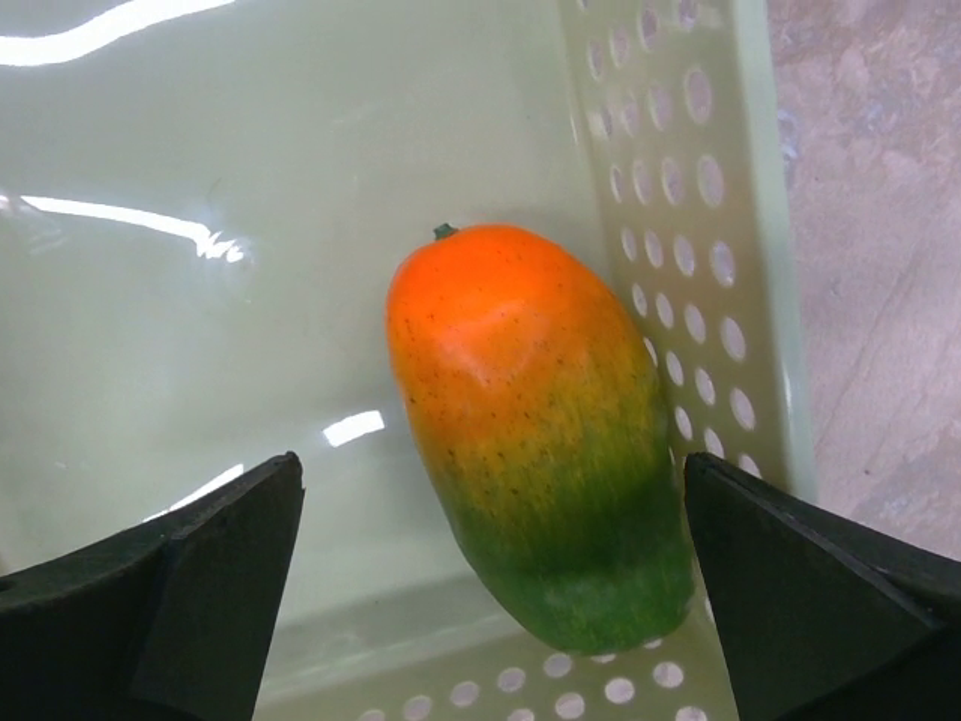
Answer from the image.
If you had to point to where the pale green basket at (x=159, y=176) isn't, would you point left or right of centre?
right

Where would you grab the pale green basket at (x=159, y=176), its left or right side, to pull it out toward the nearest side edge of the image?
left

